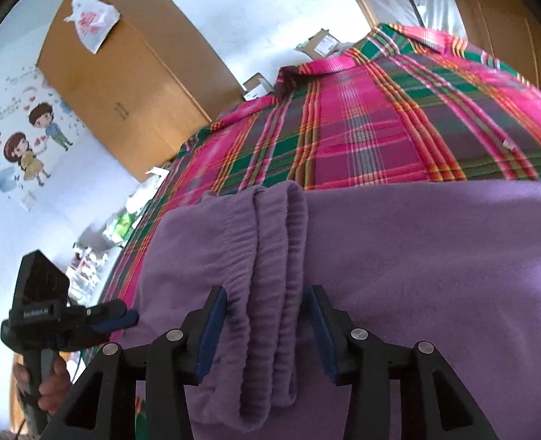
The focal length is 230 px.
The purple garment located at 399,273 sits 10.4 centimeters from the camera.
The straight-line distance between the spot at pixel 222,184 and the purple garment located at 399,273 is 27.5 centimeters.
Measured from the camera, the spot at pixel 403,328 is 8.6 centimeters away.
Relative to the camera, the spot at pixel 453,157 sits at a depth of 14.3 centimeters.
Looking through the camera, the spot at pixel 115,116 is about 108.0 centimeters away.
Seen from the camera, the spot at pixel 222,184 lies at a depth of 32.7 centimeters.
For the spot at pixel 269,102 versus the spot at pixel 436,252, the deeper object is the spot at pixel 269,102.
